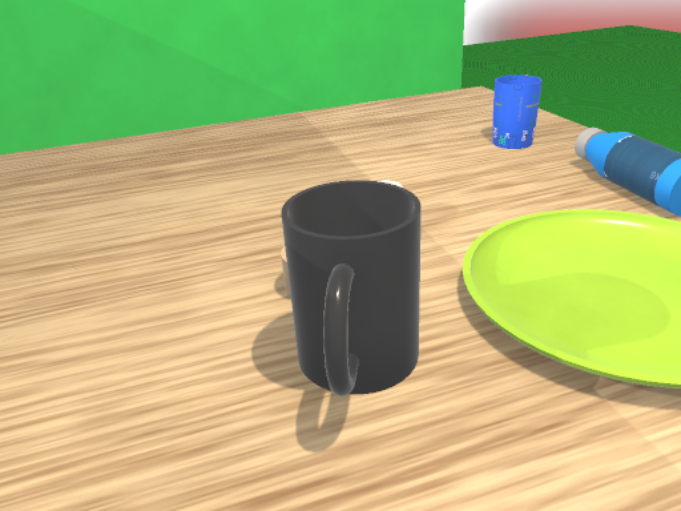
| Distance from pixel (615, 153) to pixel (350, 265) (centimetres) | 33.2 |
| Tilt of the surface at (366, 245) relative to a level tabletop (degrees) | 89 |
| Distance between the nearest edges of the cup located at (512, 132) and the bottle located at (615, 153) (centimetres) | 6.4 |
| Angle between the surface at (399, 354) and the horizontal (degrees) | 90 |
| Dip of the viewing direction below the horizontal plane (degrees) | 29 |
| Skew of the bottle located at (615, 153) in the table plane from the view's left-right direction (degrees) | 74 |
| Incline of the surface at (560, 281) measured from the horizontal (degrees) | 0 |
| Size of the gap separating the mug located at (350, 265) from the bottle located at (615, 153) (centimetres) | 24.4 |
